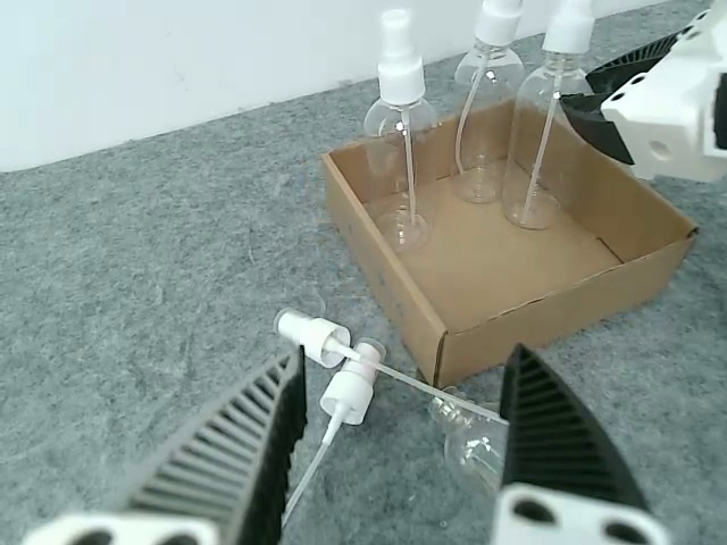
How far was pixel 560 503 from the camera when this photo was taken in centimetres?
7.4

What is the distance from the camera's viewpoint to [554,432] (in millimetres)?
94

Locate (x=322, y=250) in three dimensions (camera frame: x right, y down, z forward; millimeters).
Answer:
(-26, -17, 329)

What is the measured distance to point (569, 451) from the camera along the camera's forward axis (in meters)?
0.089

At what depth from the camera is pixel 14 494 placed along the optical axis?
249 millimetres

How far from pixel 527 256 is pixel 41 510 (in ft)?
0.998

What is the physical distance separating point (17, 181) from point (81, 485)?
269mm

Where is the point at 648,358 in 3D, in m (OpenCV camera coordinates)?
(0.147, 0.042, 0.265)

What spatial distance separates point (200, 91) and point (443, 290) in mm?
272

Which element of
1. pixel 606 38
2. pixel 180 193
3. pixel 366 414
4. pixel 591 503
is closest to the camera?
pixel 591 503

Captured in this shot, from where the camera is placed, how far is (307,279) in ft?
1.030

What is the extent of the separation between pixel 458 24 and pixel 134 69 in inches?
11.30

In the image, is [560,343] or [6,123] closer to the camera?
[560,343]

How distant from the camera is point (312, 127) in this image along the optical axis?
1.359 ft

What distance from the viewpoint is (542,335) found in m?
0.273

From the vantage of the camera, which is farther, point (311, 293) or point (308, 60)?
point (308, 60)

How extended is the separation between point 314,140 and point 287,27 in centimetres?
10.1

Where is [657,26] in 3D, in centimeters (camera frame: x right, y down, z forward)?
(30.1, -25.5, 52.2)

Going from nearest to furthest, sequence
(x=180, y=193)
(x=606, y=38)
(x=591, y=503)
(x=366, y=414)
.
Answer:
(x=591, y=503) → (x=366, y=414) → (x=180, y=193) → (x=606, y=38)

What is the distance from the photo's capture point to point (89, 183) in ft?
1.275

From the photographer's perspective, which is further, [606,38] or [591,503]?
[606,38]

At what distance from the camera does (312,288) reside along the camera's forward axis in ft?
1.014
